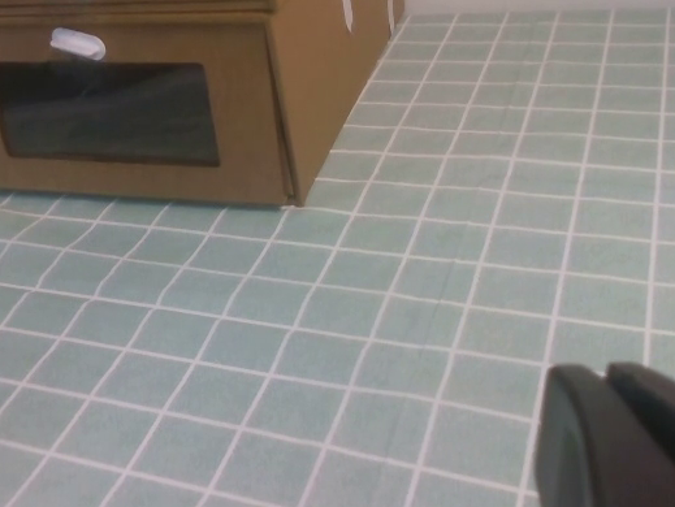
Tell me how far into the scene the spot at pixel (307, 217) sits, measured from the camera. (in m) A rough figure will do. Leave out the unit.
0.56

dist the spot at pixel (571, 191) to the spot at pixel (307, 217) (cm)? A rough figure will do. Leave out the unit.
18

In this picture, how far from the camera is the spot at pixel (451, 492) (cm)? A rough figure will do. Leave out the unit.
37

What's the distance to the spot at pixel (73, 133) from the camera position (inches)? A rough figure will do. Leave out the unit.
23

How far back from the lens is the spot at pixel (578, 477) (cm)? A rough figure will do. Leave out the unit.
7

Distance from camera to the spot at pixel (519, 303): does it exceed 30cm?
yes

